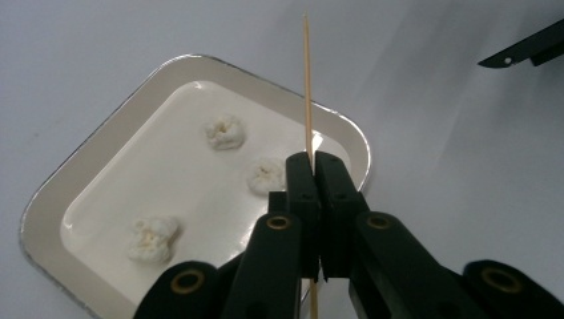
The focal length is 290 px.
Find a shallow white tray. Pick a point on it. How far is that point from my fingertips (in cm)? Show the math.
Where the fingertips would meet: pixel (306, 178), depth: about 11.4 cm
Shallow white tray: pixel (145, 170), depth: about 17.6 cm
Forward = object depth - fingertip depth = 17.6 - 11.4 = 6.2 cm
Right of the fingertips: about -9.3 cm
Down from the fingertips: about -0.1 cm
Straight-line distance = sqrt(forward^2 + right^2 + down^2) = sqrt(6.2^2 + (-9.3)^2 + (-0.1)^2) = 11.2 cm
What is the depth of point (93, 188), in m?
0.173
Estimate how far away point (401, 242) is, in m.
0.062
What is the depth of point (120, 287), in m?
0.148
